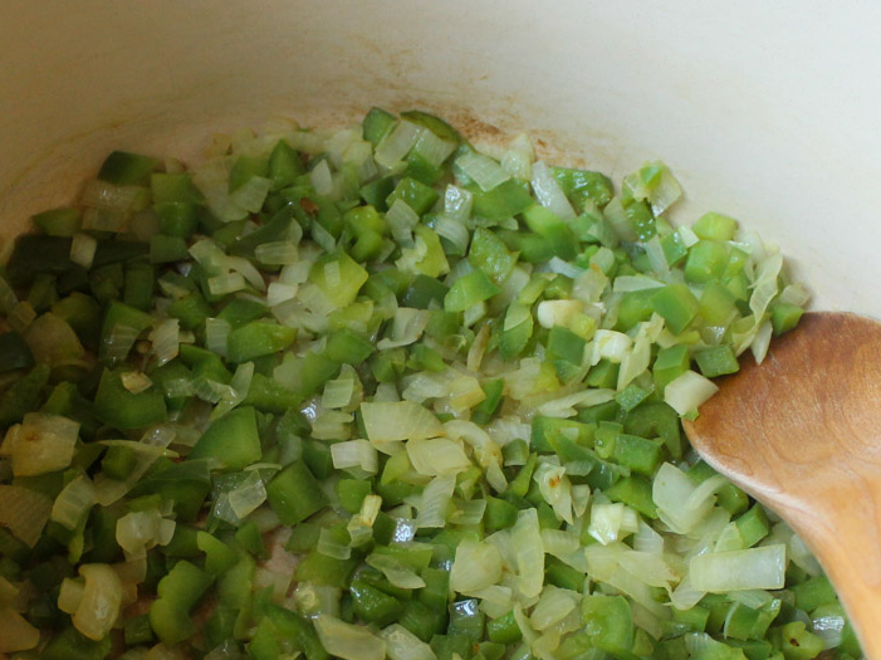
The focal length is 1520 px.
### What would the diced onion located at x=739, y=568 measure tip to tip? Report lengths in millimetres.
About 19 millimetres.

